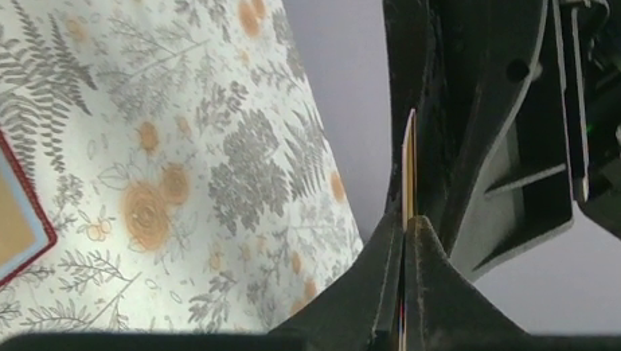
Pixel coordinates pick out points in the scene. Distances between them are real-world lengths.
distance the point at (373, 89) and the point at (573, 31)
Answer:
about 552 millimeters
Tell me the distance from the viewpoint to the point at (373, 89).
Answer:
about 762 millimeters
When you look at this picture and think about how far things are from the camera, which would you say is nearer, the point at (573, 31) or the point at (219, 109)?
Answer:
the point at (573, 31)
